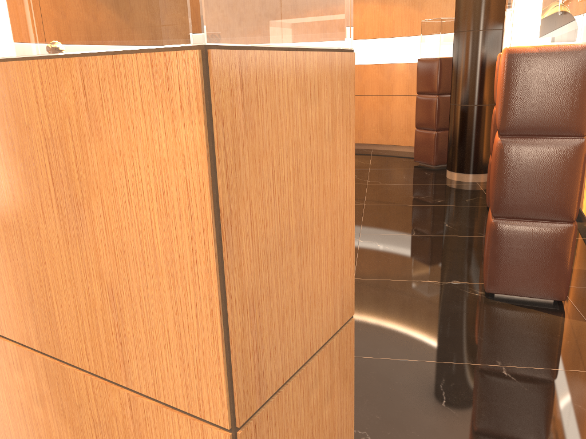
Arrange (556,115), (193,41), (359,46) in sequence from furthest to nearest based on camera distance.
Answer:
(359,46) → (556,115) → (193,41)

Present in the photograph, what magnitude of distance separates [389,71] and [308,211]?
8.15 metres

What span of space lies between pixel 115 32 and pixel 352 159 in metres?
0.46

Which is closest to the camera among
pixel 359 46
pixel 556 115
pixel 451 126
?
pixel 556 115

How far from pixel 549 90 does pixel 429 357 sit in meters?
1.56

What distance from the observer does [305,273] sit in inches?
32.7

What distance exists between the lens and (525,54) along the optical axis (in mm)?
2729

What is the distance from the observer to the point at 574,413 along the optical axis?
2.12 m

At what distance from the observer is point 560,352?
2563 millimetres

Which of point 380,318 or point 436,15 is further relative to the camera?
point 436,15

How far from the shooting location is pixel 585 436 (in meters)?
1.99

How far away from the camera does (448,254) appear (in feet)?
12.9

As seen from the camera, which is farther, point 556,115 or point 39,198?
point 556,115

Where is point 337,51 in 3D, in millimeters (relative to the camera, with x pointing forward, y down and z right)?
(843, -279, 74)

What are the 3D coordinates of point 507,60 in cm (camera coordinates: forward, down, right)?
(277, -87, 117)

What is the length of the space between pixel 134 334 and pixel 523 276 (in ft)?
9.21

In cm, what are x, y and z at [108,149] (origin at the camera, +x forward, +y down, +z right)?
(69, -10, -25)

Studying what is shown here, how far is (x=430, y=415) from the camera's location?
214 centimetres

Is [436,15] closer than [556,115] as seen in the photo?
No

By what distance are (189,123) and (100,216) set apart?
234 millimetres

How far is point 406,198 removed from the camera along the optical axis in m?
5.64

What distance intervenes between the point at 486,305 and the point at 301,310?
256cm

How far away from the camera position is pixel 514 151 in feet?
9.46
